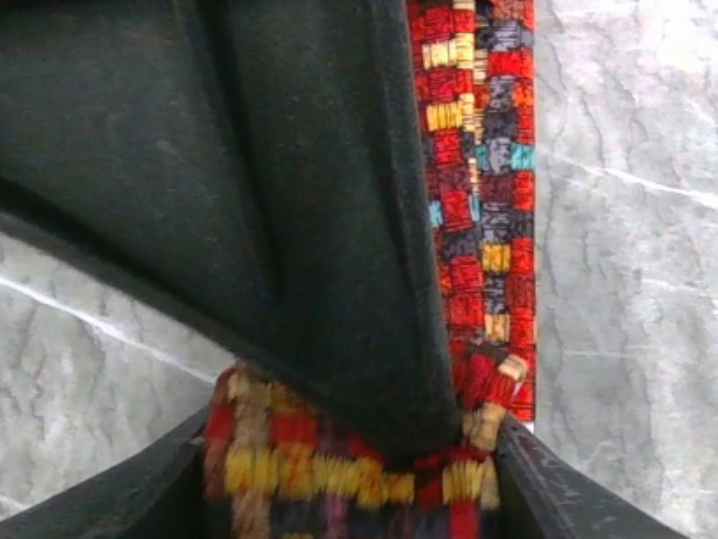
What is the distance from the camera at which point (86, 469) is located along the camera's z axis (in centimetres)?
15.5

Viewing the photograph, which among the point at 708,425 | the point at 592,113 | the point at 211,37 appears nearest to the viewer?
the point at 211,37

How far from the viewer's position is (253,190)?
0.092m

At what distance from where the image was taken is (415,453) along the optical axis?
0.108m

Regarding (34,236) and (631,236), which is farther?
(631,236)

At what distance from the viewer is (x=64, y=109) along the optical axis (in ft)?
0.292

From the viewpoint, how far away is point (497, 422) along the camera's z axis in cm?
11.8

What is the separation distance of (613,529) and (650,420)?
7.5 centimetres

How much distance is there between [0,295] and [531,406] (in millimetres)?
117

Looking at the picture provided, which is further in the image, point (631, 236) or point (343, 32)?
point (631, 236)

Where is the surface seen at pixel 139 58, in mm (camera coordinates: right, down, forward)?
(-24, -23, 88)

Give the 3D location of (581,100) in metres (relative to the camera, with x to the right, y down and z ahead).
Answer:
(0.052, -0.039, 0.177)

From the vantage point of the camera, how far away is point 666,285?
16.0cm

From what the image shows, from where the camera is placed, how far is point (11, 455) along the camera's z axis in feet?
0.515

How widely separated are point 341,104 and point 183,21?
0.76 inches

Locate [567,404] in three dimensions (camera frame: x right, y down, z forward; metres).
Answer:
(0.043, 0.028, 0.152)

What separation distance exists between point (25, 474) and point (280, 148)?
10.4 cm

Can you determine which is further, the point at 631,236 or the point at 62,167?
the point at 631,236

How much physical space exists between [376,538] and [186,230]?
5.0 cm

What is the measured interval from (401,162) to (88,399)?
0.101 metres

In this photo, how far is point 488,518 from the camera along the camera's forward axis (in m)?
0.106

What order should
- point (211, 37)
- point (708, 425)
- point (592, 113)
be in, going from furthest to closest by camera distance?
point (592, 113), point (708, 425), point (211, 37)

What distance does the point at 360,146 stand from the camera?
9.1 centimetres
